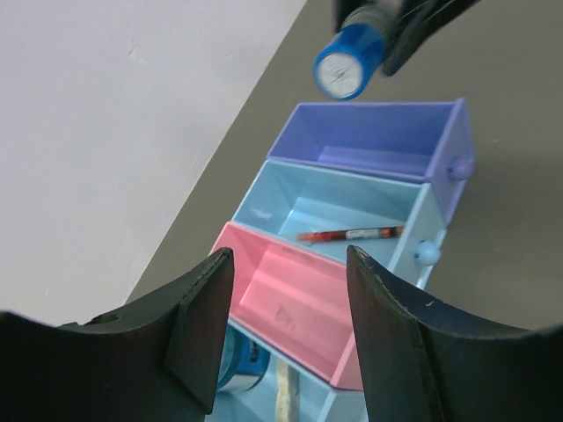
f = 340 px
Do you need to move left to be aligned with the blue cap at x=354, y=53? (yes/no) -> No.
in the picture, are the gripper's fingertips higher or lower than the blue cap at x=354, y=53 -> Lower.
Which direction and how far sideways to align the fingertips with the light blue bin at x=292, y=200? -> 0.5 centimeters right.
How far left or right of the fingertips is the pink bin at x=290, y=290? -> 0.3 centimeters right.
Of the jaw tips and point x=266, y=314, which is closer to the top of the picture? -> The jaw tips.
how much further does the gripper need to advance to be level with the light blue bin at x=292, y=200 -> 18.0 centimeters.
